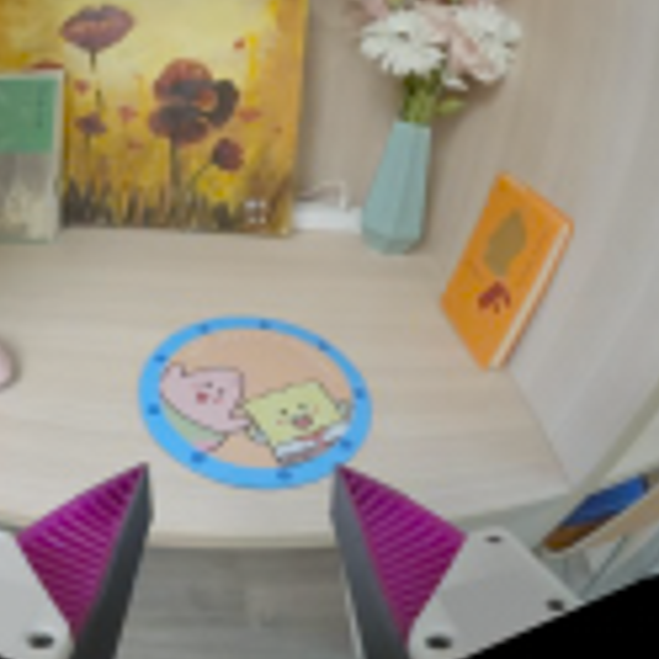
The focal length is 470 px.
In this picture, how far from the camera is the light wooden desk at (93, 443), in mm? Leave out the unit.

338

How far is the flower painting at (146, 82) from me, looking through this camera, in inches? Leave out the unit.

20.7

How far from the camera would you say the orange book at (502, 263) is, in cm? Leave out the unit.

49.7

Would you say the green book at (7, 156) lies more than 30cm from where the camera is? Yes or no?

Yes

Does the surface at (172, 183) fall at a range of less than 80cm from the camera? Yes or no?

Yes

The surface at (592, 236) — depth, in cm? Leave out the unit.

39.8

